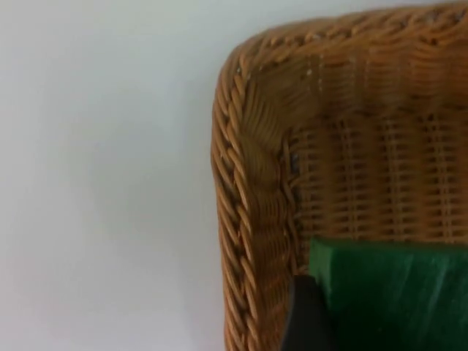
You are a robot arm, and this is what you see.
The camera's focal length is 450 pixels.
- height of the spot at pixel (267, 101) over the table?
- It's 1.7 in up.
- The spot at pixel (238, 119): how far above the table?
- Its height is 2.5 in.
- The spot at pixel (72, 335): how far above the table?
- Its height is 0.0 in.
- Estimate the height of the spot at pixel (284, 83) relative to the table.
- It's 1.8 in up.
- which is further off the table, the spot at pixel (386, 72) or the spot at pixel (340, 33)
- The spot at pixel (340, 33) is higher.
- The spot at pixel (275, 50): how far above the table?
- It's 2.5 in up.
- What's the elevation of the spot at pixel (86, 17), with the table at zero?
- It's 0.0 in up.
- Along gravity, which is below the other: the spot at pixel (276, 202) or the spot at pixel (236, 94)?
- The spot at pixel (276, 202) is lower.
